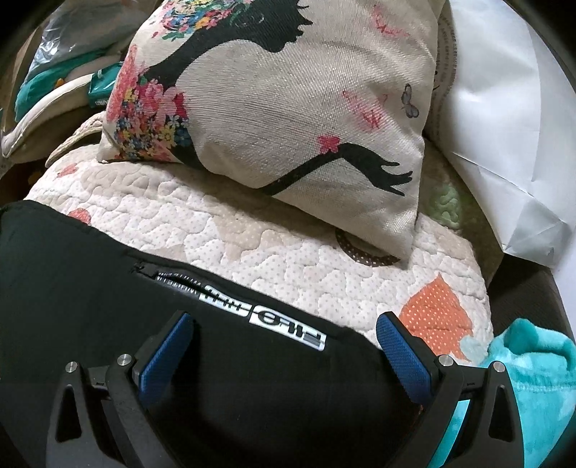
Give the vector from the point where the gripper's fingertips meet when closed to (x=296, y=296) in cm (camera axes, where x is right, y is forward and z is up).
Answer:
(0.7, 2.2, 0.3)

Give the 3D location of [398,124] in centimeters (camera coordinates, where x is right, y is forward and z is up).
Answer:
(8.7, 13.5, 9.5)

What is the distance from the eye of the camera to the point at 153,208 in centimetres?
16.8

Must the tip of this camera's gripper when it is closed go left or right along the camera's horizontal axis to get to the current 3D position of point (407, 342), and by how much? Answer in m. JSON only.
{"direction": "right", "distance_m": 0.053}

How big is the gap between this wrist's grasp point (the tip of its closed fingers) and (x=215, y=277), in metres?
0.05

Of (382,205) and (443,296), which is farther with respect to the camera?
(443,296)

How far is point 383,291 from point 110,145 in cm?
33.3

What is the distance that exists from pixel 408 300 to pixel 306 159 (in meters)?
0.14

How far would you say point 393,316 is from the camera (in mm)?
101

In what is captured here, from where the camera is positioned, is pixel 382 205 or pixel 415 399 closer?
pixel 415 399

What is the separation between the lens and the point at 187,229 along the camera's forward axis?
16.5 centimetres

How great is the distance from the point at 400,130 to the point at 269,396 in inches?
7.68

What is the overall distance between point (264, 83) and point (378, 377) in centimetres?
19.4

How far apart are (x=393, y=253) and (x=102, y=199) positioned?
27.7 centimetres

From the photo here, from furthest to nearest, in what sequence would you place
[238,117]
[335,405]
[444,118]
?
1. [444,118]
2. [238,117]
3. [335,405]

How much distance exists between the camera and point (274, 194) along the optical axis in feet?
0.54

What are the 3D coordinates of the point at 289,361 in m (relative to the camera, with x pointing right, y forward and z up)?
(0.003, 0.103, -0.058)

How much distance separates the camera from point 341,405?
3.56 inches

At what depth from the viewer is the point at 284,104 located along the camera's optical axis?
0.397 ft

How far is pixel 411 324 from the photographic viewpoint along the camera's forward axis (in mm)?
149

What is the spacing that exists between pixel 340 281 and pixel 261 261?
6.1 centimetres

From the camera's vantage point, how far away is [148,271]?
127 mm

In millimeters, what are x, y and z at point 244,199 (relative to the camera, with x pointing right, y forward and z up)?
(-35, 187, 42)

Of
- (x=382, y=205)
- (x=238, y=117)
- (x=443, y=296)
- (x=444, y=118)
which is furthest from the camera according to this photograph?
(x=444, y=118)

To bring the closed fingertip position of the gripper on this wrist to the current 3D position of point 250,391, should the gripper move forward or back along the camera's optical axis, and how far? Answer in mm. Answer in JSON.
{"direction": "back", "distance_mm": 40}

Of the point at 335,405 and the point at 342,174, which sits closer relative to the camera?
the point at 335,405

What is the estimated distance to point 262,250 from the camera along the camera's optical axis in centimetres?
16.7
